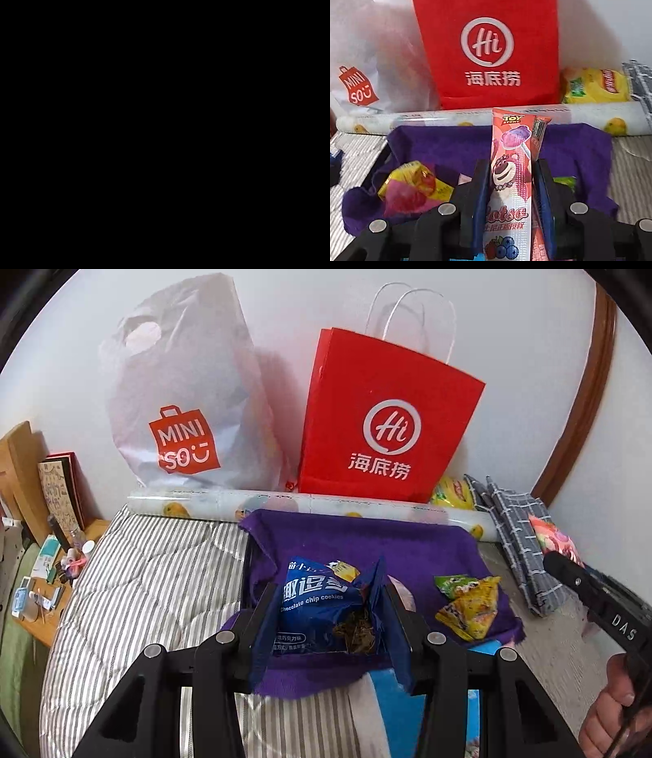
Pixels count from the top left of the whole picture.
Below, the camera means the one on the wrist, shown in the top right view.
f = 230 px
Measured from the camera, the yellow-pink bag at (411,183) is 267 mm away.
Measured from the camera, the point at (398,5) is 423 mm away.
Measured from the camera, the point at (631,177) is 285 mm away.
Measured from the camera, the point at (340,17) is 300 mm away.
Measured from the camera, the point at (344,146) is 442 mm away.
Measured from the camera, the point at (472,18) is 320 mm away.
